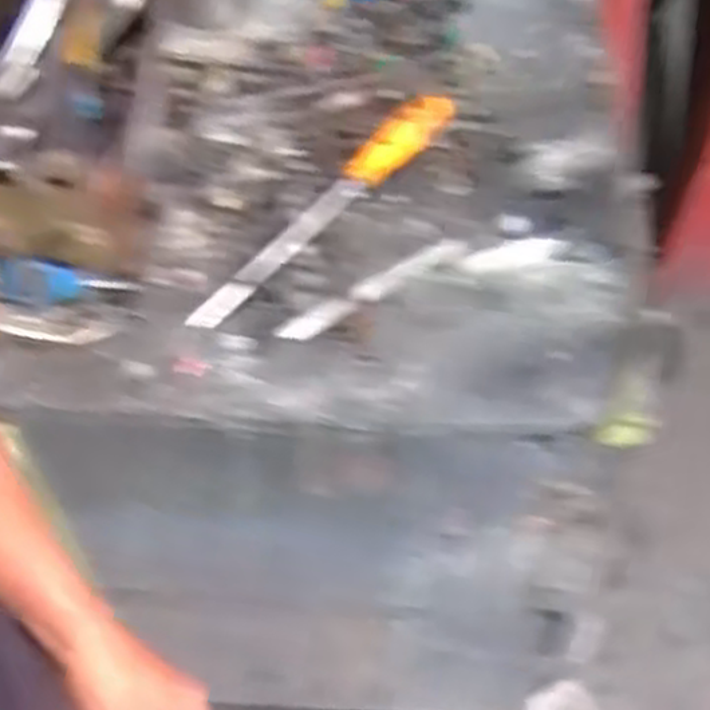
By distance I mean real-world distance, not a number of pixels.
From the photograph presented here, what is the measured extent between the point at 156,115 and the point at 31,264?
0.212 m

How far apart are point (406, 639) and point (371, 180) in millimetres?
456

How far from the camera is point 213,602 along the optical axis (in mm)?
1010

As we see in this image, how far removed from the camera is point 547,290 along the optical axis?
816 millimetres

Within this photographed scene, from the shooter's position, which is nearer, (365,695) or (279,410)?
(279,410)

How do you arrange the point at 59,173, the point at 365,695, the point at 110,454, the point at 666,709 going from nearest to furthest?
1. the point at 59,173
2. the point at 110,454
3. the point at 365,695
4. the point at 666,709

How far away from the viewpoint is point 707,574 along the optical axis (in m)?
1.534

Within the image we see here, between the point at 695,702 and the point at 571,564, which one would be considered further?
the point at 695,702

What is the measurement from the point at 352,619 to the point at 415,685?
0.508 feet

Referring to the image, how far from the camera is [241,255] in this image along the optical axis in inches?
33.15

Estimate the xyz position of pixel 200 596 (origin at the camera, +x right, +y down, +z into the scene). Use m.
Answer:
(-0.150, 0.235, 1.003)

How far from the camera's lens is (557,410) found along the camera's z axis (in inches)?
29.20

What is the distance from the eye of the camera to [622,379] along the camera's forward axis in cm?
74.2

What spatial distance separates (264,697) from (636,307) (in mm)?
633

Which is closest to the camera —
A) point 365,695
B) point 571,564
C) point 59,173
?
point 59,173

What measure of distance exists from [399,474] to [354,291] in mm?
146

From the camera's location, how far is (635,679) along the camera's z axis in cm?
141.9

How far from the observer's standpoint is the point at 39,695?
0.551m

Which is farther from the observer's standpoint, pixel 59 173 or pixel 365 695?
pixel 365 695

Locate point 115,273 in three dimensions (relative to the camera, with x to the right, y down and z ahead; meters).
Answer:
(-0.185, -0.063, 0.809)

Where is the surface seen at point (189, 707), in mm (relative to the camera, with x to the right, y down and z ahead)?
(-105, 225, 655)

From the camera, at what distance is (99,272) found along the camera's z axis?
2.631 feet

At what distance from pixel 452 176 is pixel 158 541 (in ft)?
1.317
